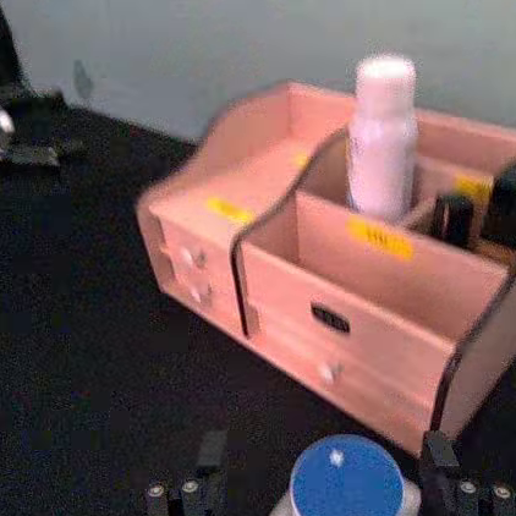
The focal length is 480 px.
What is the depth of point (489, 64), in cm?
40.4
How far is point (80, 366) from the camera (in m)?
0.371
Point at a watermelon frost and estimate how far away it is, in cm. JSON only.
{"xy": [342, 490], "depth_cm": 21.6}
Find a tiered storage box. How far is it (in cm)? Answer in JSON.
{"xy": [398, 295], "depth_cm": 33.0}
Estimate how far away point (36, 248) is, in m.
0.504
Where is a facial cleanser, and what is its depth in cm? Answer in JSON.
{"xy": [382, 136], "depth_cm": 29.5}
